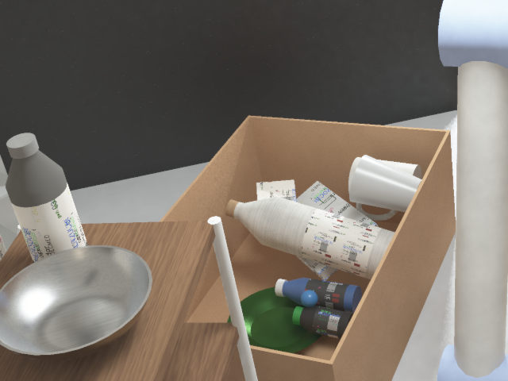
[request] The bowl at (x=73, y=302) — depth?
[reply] approximately 0.95 m
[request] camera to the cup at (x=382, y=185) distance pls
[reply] approximately 1.53 m
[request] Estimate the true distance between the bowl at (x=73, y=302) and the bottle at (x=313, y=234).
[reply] approximately 0.65 m
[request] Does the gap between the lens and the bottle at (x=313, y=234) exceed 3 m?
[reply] no
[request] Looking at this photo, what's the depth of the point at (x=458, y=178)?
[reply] approximately 1.13 m
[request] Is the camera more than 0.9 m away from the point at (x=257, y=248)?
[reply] yes
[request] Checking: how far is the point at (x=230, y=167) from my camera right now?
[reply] approximately 1.73 m
